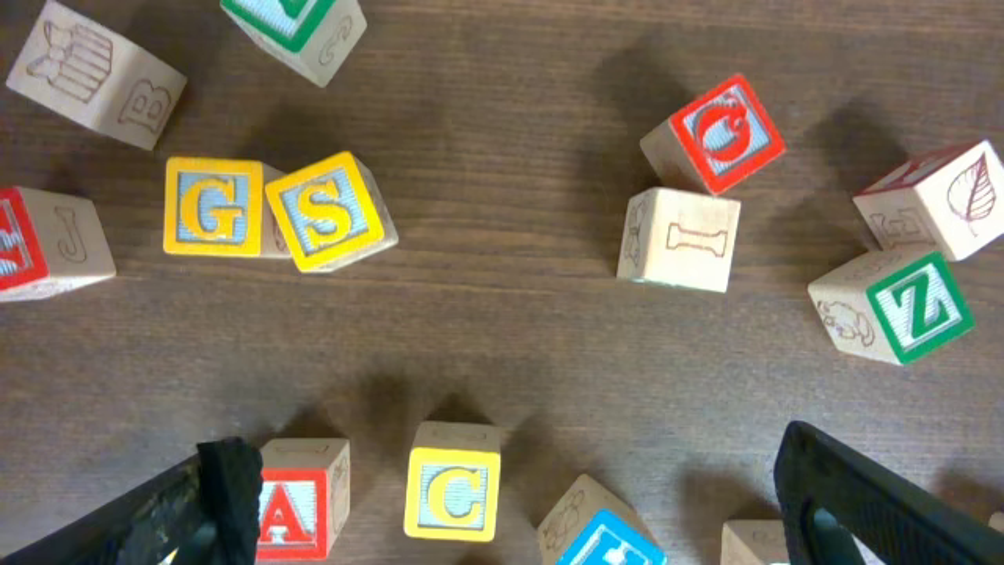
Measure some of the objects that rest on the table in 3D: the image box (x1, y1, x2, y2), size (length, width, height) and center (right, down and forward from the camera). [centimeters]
1. wooden alphabet block: [403, 422, 500, 541]; [3.3, 3.0, 3.0]; [-1.7, 6.8, 18.1] cm
2. wooden alphabet block: [618, 188, 740, 292]; [3.3, 3.1, 3.1]; [6.0, -1.4, 18.2] cm
3. wooden alphabet block: [640, 75, 786, 195]; [3.4, 3.0, 3.1]; [7.2, -4.8, 18.2] cm
4. wooden alphabet block: [808, 248, 973, 366]; [3.4, 3.3, 3.1]; [13.8, 0.8, 18.6] cm

